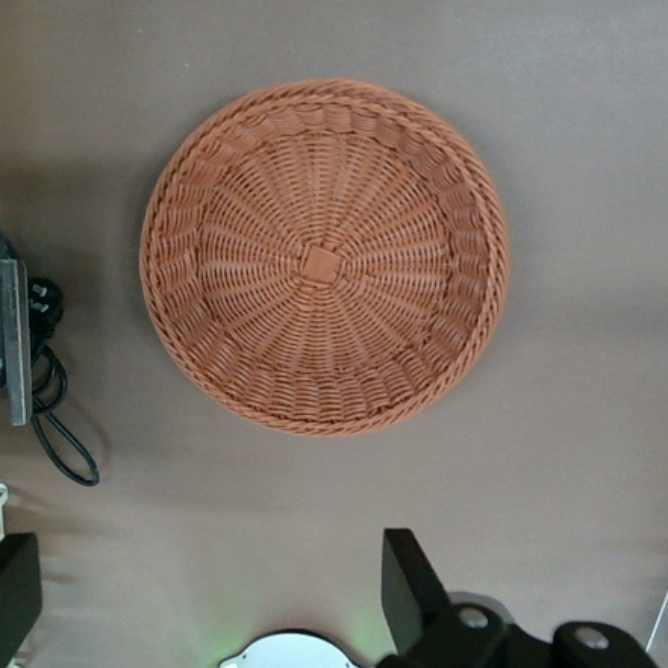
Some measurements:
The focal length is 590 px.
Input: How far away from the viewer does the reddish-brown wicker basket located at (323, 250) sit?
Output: 49.6 centimeters
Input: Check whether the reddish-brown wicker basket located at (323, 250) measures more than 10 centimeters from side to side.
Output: yes
